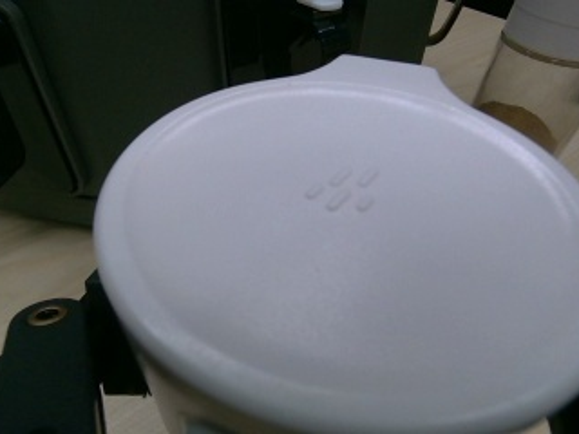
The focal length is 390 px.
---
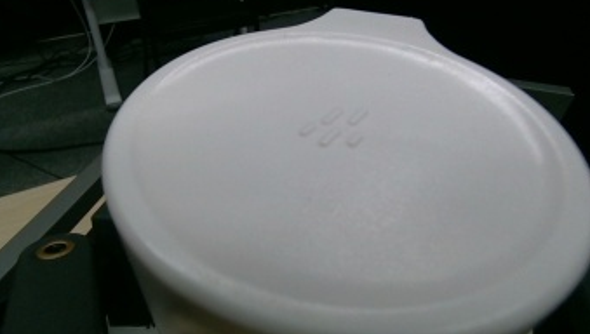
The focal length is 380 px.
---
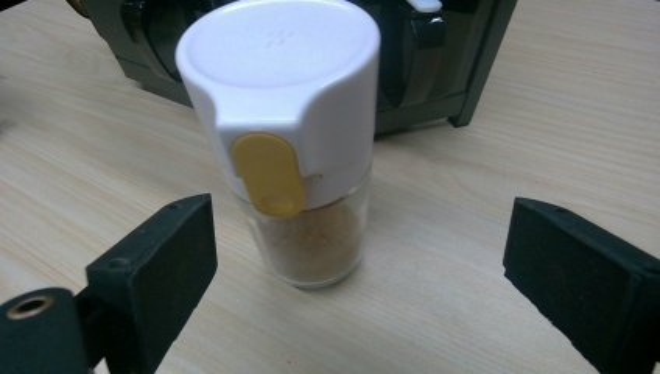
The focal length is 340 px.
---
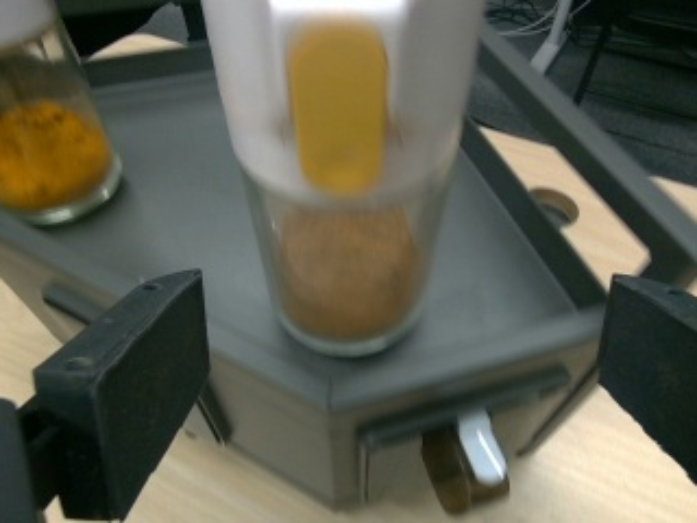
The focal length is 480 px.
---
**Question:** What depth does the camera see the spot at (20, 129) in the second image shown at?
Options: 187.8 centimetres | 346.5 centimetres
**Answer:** 187.8 centimetres

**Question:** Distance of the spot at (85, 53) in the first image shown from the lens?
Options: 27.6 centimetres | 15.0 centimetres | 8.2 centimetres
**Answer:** 15.0 centimetres

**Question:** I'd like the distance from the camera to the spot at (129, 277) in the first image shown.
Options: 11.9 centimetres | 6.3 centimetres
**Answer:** 6.3 centimetres

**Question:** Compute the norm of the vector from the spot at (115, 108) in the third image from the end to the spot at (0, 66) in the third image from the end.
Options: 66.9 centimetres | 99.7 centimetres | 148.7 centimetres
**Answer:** 99.7 centimetres

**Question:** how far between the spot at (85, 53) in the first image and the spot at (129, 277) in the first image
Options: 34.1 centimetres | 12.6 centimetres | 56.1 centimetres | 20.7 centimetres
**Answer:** 12.6 centimetres

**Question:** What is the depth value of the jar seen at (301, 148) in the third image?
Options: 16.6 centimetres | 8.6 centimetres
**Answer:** 8.6 centimetres

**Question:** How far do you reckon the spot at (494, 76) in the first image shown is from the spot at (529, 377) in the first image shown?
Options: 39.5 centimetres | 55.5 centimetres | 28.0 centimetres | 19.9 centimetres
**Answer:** 19.9 centimetres

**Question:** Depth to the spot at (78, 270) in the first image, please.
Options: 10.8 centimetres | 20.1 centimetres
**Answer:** 20.1 centimetres

